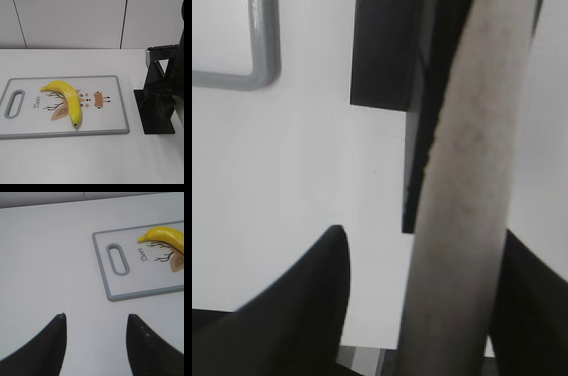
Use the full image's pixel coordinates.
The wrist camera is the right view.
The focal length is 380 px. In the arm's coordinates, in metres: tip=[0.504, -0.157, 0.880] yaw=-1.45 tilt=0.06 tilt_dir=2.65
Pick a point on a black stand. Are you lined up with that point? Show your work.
Black stand: pixel (384, 54)
Where the gripper would land: (416, 254)
Error right in the image ≈ -0.018 m
Error up in the image ≈ 0.043 m
Image right, in the arm's axes = (cos(yaw), sin(yaw)) = (cos(-1.45), sin(-1.45)) = (0.121, -0.993)
Image up, in the arm's axes = (-sin(yaw), cos(yaw)) = (0.993, 0.121)
Move = error right * image right + error up * image up = -0.018 * (0.121, -0.993) + 0.043 * (0.993, 0.121) = (0.041, 0.023) m
Goal = tip + move = (0.504, -0.157) + (0.041, 0.023) = (0.545, -0.134) m
Length of the move = sqrt(0.041^2 + 0.023^2) = 0.047 m
Lined up (within 0.02 m)? 0.047 >= 0.02, so no
